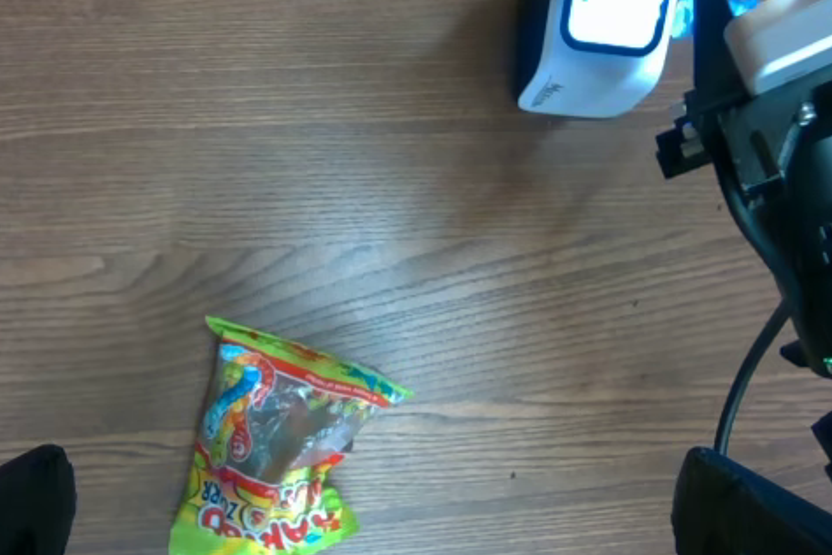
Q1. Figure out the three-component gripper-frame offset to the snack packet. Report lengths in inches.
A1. Left: 2.6 in, down: 9.0 in and forward: 7.6 in.

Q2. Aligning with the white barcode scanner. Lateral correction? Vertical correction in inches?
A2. Right: 6.1 in and up: 2.8 in.

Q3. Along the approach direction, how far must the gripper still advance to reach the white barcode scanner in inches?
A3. 13.7 in.

